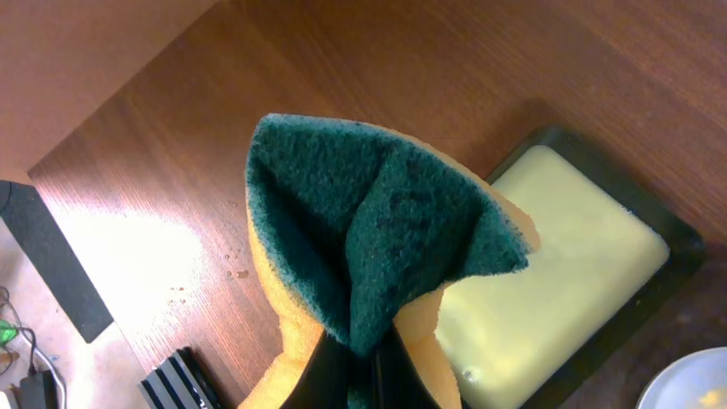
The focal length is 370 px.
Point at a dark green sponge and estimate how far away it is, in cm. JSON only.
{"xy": [379, 226], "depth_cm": 8.5}
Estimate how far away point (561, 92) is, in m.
0.420
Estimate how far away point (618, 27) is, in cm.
42.5
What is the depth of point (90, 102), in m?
0.507
